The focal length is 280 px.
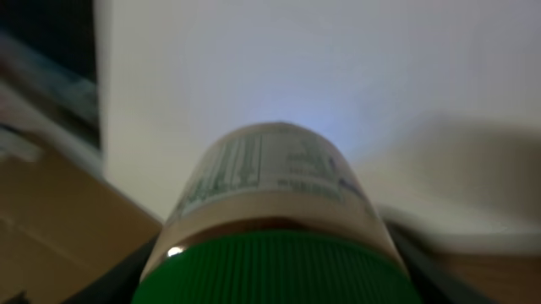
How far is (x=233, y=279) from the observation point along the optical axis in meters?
0.047

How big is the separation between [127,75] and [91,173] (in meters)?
0.707

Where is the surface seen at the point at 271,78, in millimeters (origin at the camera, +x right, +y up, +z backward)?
(3, 53, -201)

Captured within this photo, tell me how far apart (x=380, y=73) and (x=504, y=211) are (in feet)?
0.423

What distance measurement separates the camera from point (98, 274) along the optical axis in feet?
2.711

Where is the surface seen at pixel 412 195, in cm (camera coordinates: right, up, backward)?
(11.4, -3.5, -21.5)

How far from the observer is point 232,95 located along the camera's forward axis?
0.787ft

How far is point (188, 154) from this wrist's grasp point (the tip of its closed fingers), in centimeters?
31.7

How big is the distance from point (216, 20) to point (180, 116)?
151mm

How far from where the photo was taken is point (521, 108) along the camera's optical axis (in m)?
0.132

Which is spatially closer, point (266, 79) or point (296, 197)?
point (296, 197)

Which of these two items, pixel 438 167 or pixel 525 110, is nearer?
pixel 525 110

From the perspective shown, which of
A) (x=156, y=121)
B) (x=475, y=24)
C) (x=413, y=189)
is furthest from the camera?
(x=156, y=121)

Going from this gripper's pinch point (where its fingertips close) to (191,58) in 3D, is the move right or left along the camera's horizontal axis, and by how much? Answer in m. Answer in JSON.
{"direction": "left", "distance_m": 0.065}

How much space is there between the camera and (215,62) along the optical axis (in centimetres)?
22.1

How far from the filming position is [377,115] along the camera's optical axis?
17.7cm

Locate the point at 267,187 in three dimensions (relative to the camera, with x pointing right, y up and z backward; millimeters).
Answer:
(0, -9, -64)

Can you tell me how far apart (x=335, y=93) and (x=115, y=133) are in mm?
441

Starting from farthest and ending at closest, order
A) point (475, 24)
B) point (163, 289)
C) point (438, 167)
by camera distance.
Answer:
point (438, 167) → point (475, 24) → point (163, 289)

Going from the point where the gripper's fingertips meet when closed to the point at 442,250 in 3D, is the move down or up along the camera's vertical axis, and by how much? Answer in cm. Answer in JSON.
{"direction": "down", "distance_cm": 5.3}

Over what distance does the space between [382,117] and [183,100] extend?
20.0 centimetres

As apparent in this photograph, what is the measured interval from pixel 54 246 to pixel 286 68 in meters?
0.929

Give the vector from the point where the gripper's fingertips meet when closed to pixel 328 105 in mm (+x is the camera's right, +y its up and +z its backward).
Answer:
(43, 67, -97)

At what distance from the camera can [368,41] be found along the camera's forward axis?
0.146m

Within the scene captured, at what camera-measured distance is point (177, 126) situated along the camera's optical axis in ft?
1.107

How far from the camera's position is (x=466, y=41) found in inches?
4.86

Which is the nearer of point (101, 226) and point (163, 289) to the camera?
point (163, 289)
